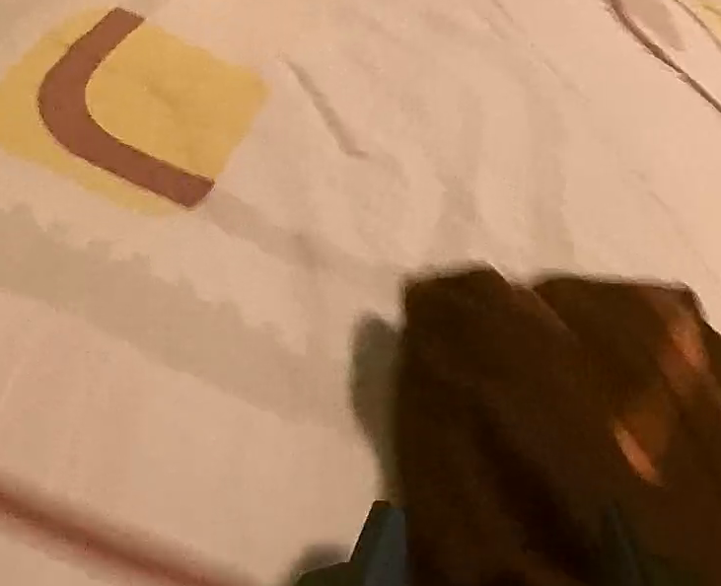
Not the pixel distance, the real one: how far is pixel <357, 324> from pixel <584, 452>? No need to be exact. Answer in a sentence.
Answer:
From pixel <357, 324> to pixel <584, 452> it is 71mm.
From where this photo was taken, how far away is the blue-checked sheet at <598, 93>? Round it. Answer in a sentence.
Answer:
There isn't a blue-checked sheet in this view.
